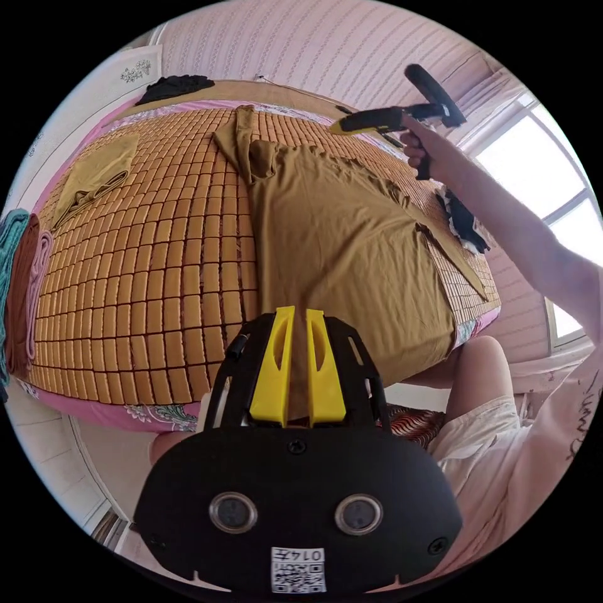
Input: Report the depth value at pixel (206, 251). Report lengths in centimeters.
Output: 21.9
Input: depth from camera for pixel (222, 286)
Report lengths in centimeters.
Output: 21.5
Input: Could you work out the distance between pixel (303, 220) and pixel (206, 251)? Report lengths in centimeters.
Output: 17.2
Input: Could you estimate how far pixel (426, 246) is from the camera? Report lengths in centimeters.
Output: 42.7
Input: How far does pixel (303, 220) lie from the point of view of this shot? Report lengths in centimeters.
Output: 29.3
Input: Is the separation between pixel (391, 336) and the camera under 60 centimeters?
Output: Yes
